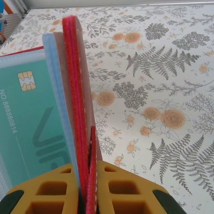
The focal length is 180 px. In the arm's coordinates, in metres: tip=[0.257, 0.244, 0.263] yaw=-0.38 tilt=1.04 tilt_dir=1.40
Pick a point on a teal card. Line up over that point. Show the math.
Teal card: pixel (23, 129)
Spot straight below the gripper: (136, 198)
Gap right in the image ≈ -0.039 m
Gap up in the image ≈ 0.027 m
Image right, in the arm's axes = (cos(yaw), sin(yaw)) = (cos(-0.38), sin(-0.38)) = (0.929, -0.371)
Image up, in the arm's axes = (-sin(yaw), cos(yaw)) = (0.371, 0.929)
Move = gap right * image right + gap up * image up = -0.039 * (0.929, -0.371) + 0.027 * (0.371, 0.929) = (-0.026, 0.040) m
Goal = tip + move = (0.257, 0.244) + (-0.026, 0.040) = (0.231, 0.284) m
Distance to move = sqrt((-0.026)^2 + 0.040^2) = 0.048 m
Lined up before the move (within 0.02 m)? 0.048 >= 0.02, so no
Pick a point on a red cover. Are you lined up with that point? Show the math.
Red cover: pixel (77, 76)
Spot straight below the gripper: (136, 198)
Gap right in the image ≈ 0.014 m, ignoring height (the point only appears left of the landing spot because of the viewpoint)
Gap up in the image ≈ 0.021 m
Image right, in the arm's axes = (cos(yaw), sin(yaw)) = (cos(-0.38), sin(-0.38)) = (0.929, -0.371)
Image up, in the arm's axes = (-sin(yaw), cos(yaw)) = (0.371, 0.929)
Move = gap right * image right + gap up * image up = 0.014 * (0.929, -0.371) + 0.021 * (0.371, 0.929) = (0.021, 0.014) m
Goal = tip + move = (0.257, 0.244) + (0.021, 0.014) = (0.278, 0.258) m
Distance to move = sqrt(0.021^2 + 0.014^2) = 0.025 m
Lined up (within 0.02 m)? 0.025 >= 0.02, so no
